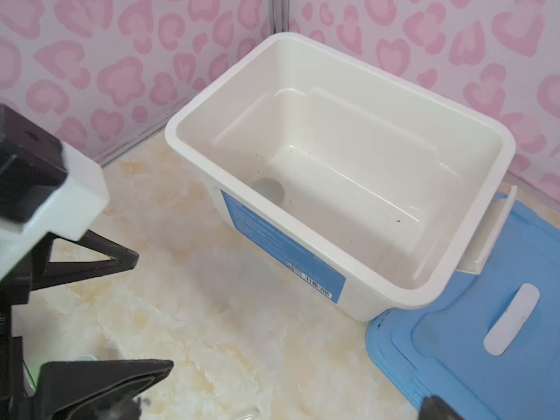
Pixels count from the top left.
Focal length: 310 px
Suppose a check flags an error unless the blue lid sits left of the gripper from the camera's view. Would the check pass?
no
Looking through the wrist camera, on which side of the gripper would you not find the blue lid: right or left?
left
